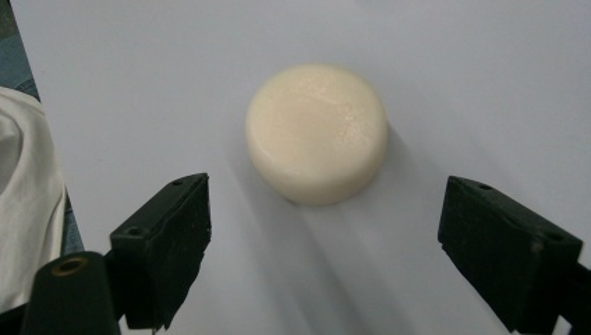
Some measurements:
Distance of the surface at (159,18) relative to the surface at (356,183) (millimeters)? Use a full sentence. The surface at (159,18) lies at a distance from the surface at (356,183) of about 176 millimeters.
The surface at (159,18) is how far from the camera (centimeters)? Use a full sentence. The z-distance from the camera to the surface at (159,18) is 20.5 centimeters.
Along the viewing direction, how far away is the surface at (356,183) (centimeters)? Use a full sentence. The z-distance from the camera to the surface at (356,183) is 13.3 centimeters.
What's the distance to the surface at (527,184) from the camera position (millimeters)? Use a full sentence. From the viewpoint of this photo, the surface at (527,184) is 148 millimeters away.
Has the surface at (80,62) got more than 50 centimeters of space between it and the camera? No.
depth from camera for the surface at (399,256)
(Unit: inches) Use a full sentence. The camera sees the surface at (399,256) at a depth of 5.6 inches.
